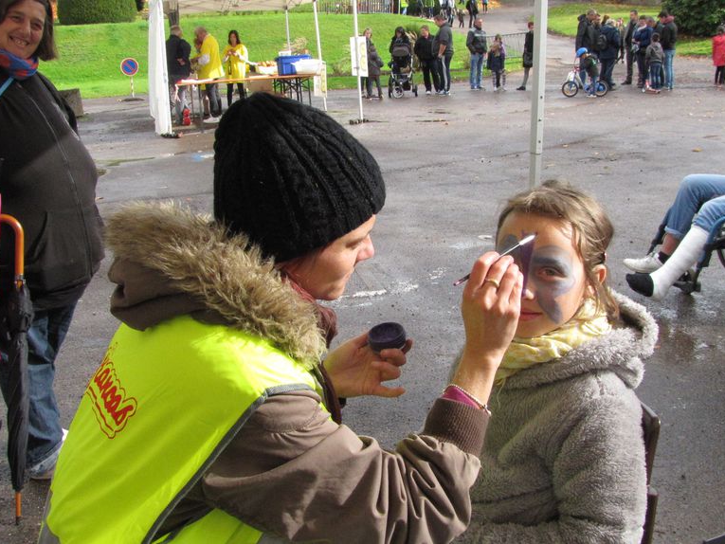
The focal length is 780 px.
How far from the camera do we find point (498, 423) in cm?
199

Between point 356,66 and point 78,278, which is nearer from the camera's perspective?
point 78,278

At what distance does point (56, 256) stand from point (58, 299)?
197 mm

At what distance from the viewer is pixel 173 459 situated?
4.33 feet

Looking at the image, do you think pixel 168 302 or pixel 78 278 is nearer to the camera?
pixel 168 302

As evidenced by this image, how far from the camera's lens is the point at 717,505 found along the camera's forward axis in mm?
3188

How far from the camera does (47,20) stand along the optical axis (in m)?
3.23

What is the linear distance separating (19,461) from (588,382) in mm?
2248

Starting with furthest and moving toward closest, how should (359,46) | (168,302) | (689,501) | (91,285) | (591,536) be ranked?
(359,46) → (91,285) → (689,501) → (591,536) → (168,302)

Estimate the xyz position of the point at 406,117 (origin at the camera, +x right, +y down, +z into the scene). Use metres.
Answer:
(0.91, -3.24, 16.23)

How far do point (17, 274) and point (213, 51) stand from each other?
46.9 feet

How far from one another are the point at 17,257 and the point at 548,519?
2.16 meters

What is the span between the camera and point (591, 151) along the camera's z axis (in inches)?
437

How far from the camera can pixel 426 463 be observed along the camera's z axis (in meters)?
1.39

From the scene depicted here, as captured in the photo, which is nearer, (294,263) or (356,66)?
(294,263)

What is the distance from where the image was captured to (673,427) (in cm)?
377

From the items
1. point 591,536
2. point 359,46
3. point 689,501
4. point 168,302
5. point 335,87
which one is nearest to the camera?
point 168,302

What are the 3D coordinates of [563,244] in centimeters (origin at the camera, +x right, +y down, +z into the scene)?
(52, -7, 199)

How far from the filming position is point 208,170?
10.9 meters

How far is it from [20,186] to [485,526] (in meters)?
2.20

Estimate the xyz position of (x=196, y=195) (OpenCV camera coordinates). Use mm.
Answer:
(-1969, -907, 9232)

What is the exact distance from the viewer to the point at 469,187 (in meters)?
9.06

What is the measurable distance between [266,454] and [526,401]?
2.83 feet
